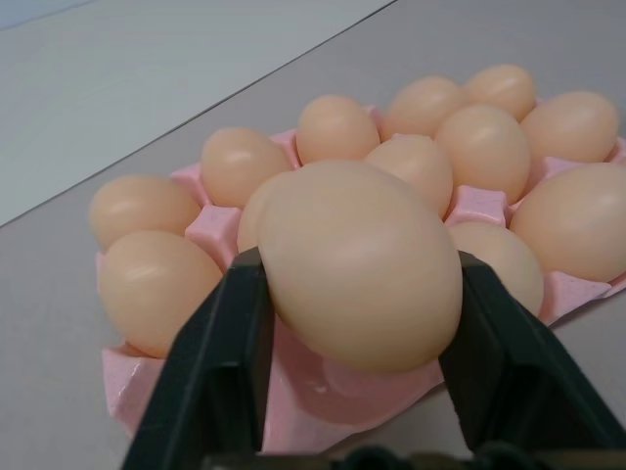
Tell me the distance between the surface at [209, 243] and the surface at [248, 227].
~1.8 cm.
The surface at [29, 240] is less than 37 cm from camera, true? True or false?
True.
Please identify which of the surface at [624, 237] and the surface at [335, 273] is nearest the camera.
The surface at [335, 273].
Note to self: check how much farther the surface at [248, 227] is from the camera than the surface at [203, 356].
~7.1 cm.
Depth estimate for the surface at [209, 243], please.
~14.0 cm.
